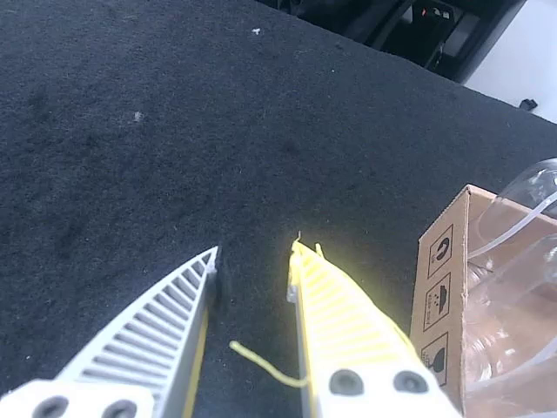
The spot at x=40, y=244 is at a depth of 19.3 cm.
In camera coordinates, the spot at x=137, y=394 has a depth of 7.1 cm.
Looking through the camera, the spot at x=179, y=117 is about 27.1 cm away.
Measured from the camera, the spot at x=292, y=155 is 27.3 cm away.
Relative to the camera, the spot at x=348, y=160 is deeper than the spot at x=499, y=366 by 7.5 cm.
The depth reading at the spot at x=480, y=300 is 22.9 cm.
